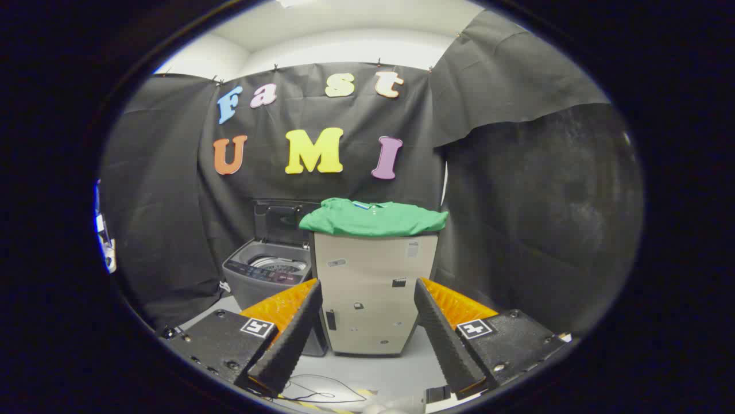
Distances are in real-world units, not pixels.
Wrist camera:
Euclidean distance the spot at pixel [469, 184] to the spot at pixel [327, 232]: 72.7 cm
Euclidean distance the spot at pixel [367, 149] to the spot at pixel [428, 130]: 40.7 cm
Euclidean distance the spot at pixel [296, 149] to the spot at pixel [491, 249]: 122.0 cm
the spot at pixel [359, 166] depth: 107.4 cm
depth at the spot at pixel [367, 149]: 105.1 cm
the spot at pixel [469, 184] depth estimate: 83.6 cm
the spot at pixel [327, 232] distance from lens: 52.8 cm
